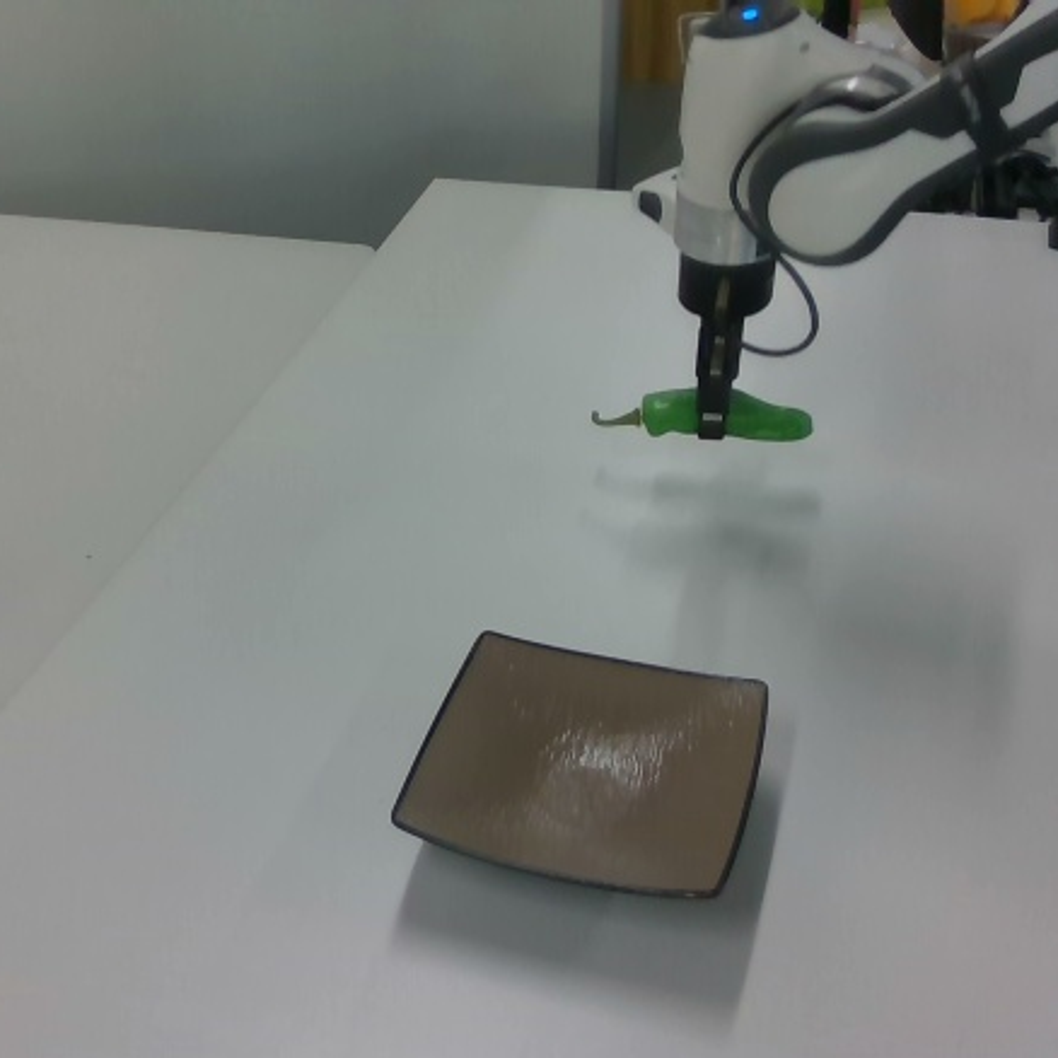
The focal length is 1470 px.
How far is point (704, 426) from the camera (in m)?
1.26
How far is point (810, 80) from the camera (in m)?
1.04
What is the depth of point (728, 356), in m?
1.20
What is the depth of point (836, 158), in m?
0.96
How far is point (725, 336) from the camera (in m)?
1.19
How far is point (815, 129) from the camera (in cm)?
97.7
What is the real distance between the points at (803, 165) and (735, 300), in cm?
19.8
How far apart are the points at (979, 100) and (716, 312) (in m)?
0.29
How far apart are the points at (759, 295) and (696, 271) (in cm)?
5.5
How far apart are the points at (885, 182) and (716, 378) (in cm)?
25.1
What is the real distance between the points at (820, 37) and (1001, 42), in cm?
15.7
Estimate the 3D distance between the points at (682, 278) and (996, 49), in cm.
32.3
